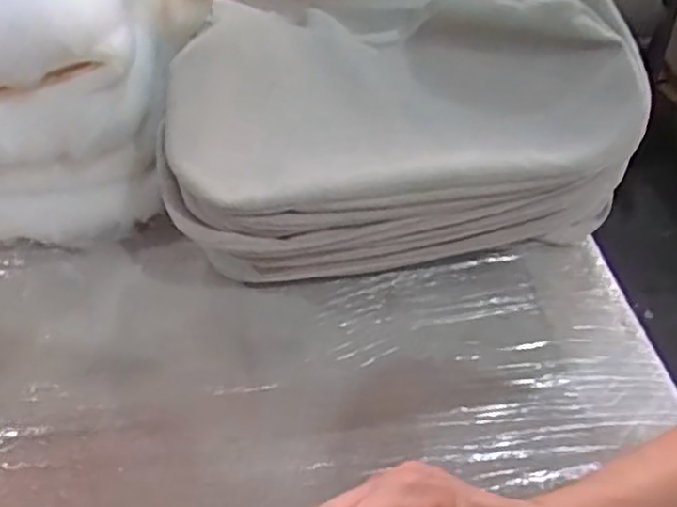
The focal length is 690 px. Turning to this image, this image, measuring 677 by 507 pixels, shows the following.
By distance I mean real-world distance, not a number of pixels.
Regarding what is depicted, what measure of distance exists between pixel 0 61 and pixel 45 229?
0.20 metres

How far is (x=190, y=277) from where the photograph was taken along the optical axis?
2.471 ft

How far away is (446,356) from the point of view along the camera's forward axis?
2.246ft

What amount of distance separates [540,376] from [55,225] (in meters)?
0.54

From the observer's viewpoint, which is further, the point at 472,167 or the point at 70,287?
the point at 70,287

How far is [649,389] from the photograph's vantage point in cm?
66.9

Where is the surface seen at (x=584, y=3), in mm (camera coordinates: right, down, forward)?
(233, -237, 677)

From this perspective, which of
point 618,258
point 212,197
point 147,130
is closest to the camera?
point 212,197

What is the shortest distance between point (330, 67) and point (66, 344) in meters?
0.41

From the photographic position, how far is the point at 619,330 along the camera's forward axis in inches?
28.30

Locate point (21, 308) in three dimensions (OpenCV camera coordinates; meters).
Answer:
(-0.351, 0.060, 0.743)

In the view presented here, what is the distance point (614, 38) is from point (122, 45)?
47.9 centimetres

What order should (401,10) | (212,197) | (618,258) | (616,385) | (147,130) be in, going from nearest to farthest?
1. (212,197)
2. (616,385)
3. (147,130)
4. (401,10)
5. (618,258)

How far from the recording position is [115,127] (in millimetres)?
702

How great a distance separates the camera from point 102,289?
75.2cm

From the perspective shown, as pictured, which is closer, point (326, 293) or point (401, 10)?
point (326, 293)

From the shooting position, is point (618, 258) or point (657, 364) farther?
point (618, 258)

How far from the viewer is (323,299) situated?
0.73 meters

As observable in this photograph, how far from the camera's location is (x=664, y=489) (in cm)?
37.0

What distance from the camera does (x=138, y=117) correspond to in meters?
0.72

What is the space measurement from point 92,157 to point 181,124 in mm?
146

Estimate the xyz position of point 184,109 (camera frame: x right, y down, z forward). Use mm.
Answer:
(-141, -132, 632)

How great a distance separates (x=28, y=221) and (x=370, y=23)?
495mm
